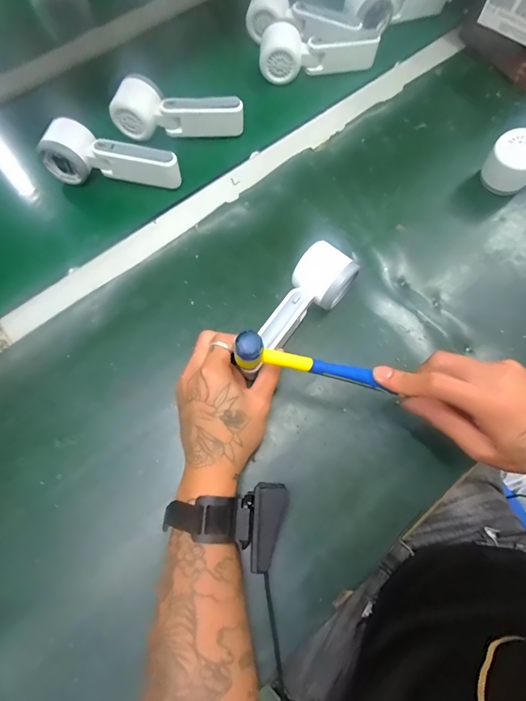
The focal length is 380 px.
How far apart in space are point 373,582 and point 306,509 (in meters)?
0.174

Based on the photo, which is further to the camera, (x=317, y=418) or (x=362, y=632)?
(x=362, y=632)

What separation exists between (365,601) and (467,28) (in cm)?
76.2

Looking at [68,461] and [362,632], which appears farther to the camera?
[362,632]

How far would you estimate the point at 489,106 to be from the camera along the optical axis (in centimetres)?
52.7

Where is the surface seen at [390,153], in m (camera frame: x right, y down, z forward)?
(0.168, -0.261, 0.500)

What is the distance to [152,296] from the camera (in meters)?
0.419

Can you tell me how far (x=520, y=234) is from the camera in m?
0.455

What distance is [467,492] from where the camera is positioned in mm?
501

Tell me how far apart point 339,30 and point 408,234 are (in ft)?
1.063

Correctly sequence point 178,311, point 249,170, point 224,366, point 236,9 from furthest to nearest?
point 236,9
point 249,170
point 178,311
point 224,366

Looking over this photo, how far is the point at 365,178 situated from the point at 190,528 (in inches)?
17.53

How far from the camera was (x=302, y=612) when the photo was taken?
0.333 metres

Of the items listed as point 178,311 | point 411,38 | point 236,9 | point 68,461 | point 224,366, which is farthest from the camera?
point 236,9

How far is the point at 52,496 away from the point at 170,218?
1.077 feet

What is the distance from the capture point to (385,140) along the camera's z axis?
0.503 meters

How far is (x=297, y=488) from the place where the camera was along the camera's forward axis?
366mm

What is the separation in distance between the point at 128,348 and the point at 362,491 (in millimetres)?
279

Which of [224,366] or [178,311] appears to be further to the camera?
[178,311]

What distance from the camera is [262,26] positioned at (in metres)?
0.543

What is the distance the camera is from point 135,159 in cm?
44.1

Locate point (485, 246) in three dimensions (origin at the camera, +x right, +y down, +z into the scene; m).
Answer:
(0.267, -0.125, 0.453)

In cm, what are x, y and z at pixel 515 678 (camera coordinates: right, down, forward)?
(17.0, 22.0, 25.3)
